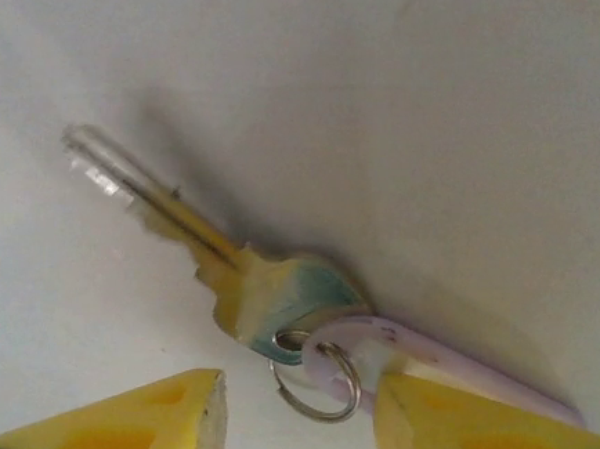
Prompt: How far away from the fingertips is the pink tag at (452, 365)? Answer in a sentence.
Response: The pink tag at (452, 365) is located 0.026 m from the end effector's fingertips.

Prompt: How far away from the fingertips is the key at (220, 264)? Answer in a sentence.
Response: The key at (220, 264) is located 0.028 m from the end effector's fingertips.

